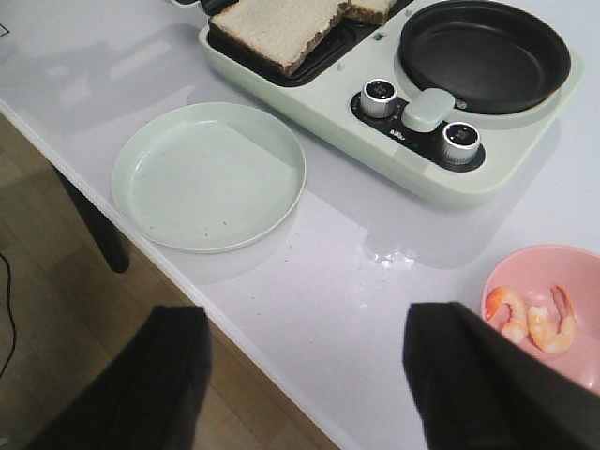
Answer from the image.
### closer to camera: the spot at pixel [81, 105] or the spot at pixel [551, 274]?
the spot at pixel [551, 274]

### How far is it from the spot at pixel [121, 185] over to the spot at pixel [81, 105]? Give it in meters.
approximately 0.152 meters

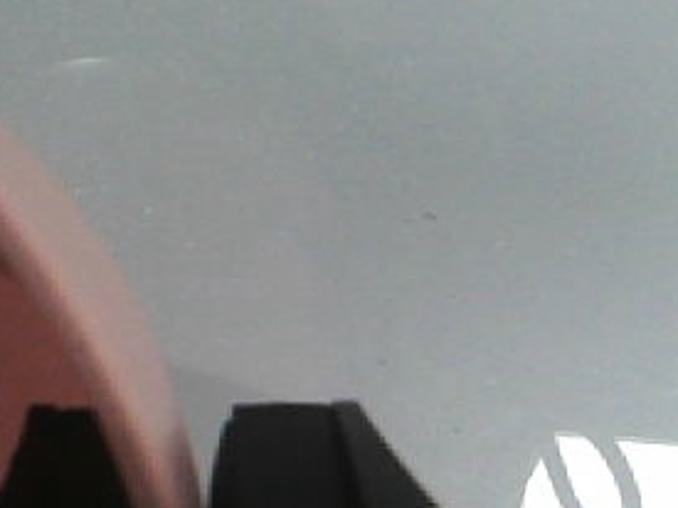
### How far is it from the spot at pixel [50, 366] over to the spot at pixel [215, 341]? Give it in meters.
approximately 0.057 meters

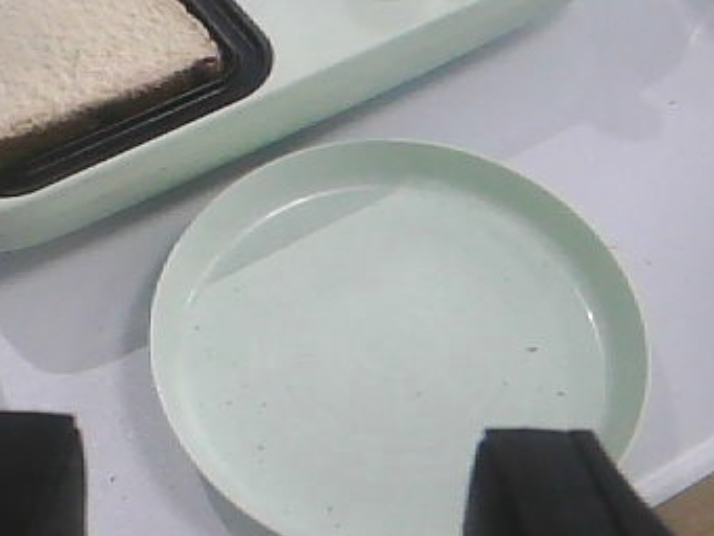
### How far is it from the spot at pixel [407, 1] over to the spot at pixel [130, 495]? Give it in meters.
approximately 0.230 meters

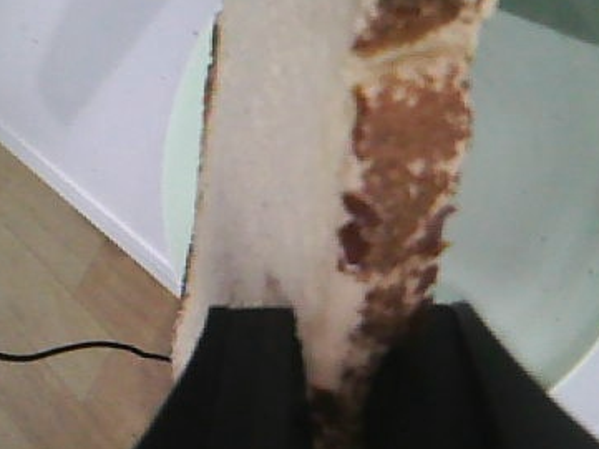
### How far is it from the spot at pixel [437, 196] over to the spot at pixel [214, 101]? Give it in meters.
approximately 0.073 meters

